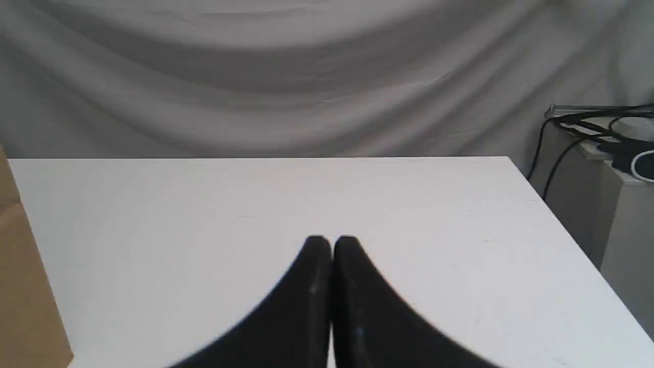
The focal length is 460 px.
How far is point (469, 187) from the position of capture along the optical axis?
2.014ft

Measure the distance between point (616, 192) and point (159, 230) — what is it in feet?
2.511

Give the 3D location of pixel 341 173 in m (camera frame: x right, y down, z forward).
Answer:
(0.013, 0.022, 0.653)

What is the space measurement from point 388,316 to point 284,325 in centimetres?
1.7

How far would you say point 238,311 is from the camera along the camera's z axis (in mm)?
411

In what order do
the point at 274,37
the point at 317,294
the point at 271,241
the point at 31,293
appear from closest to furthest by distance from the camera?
1. the point at 317,294
2. the point at 31,293
3. the point at 271,241
4. the point at 274,37

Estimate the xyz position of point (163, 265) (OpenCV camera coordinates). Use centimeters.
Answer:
(-16.9, 10.8, 46.9)

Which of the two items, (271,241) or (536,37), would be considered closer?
(271,241)

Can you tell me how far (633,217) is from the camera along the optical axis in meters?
0.836

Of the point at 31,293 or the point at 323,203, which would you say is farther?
the point at 323,203

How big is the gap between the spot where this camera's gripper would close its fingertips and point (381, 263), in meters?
0.361

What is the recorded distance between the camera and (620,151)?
33.75 inches

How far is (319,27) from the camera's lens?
0.813 metres

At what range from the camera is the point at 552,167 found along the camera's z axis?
1008 mm

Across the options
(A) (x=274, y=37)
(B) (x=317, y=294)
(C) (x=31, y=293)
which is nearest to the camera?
(B) (x=317, y=294)

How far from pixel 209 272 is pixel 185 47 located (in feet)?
1.581

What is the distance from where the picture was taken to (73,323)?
39.8 cm

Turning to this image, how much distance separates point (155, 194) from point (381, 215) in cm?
29.0

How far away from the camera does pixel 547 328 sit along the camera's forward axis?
15.45 inches

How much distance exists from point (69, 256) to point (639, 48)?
3.328 ft

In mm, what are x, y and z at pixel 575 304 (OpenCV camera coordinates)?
(217, 131, 418)

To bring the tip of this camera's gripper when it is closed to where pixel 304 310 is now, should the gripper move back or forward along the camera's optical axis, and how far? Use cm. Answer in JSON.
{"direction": "back", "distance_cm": 4.2}

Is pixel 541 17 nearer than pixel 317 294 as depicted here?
No

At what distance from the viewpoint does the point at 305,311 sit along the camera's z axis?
78 mm

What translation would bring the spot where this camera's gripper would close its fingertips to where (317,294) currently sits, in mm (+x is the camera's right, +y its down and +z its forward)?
(-3, -5, -36)

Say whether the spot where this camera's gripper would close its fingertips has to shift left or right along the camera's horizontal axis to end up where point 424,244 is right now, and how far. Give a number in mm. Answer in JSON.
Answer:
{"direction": "right", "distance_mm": 99}

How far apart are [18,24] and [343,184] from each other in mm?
607
